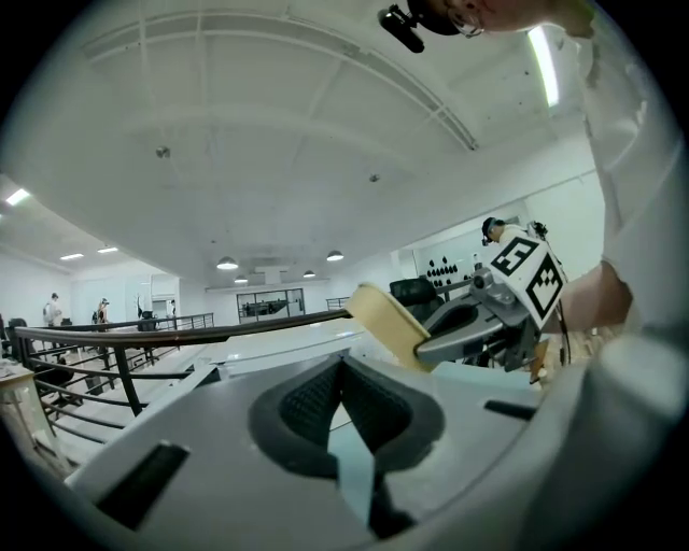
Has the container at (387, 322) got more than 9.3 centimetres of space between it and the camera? yes
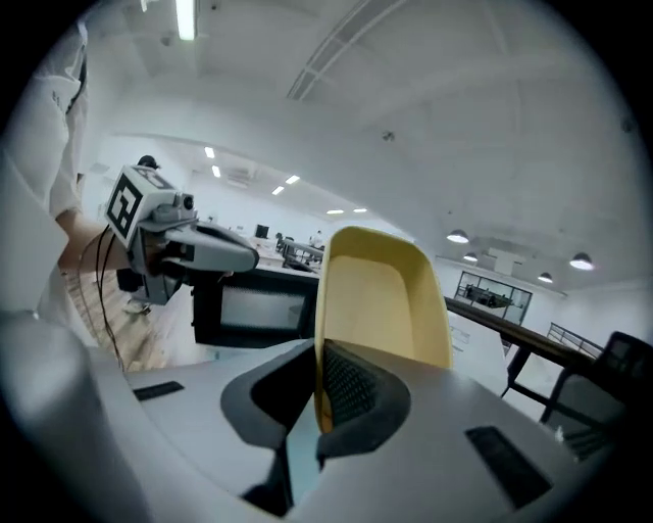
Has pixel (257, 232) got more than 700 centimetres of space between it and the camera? no
